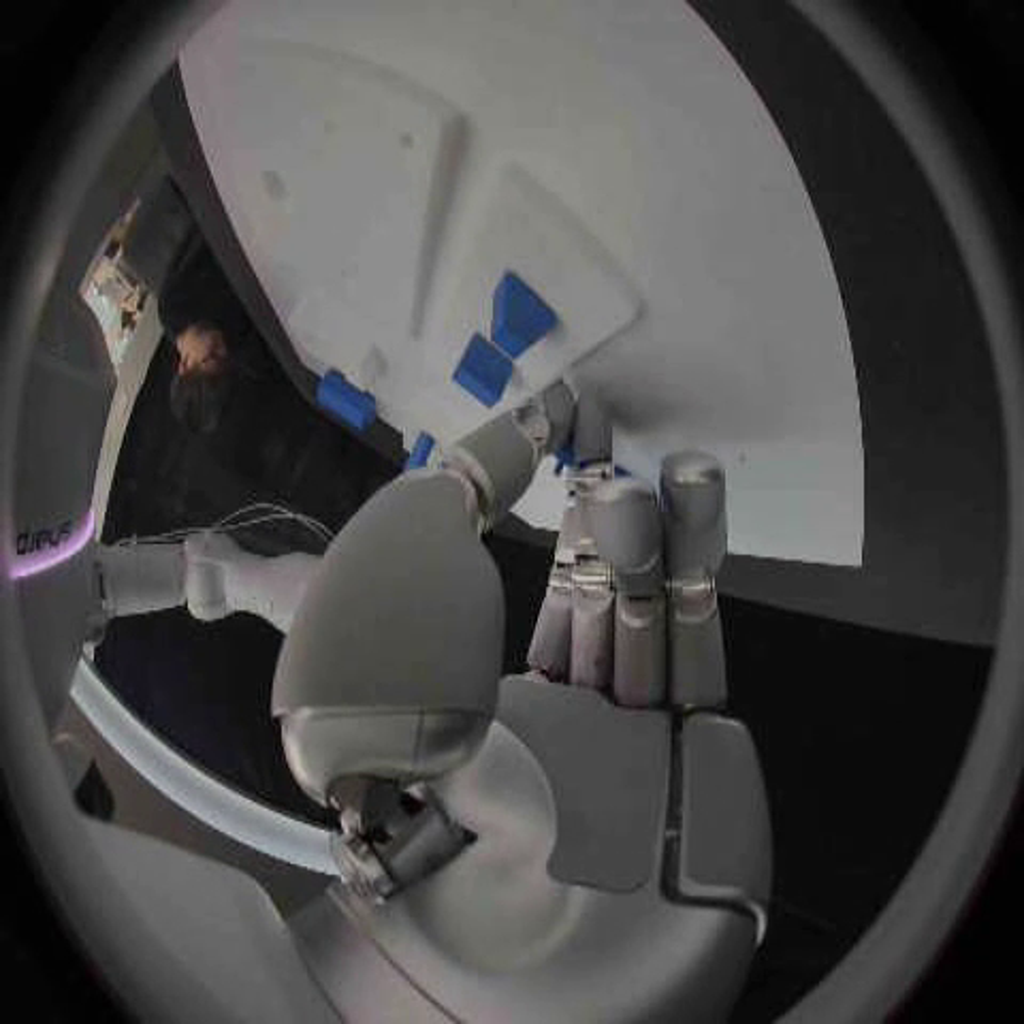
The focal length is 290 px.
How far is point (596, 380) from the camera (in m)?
0.112
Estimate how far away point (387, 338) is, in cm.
15.3
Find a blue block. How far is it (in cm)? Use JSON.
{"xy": [521, 318], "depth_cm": 7.9}
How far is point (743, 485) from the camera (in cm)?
10.9
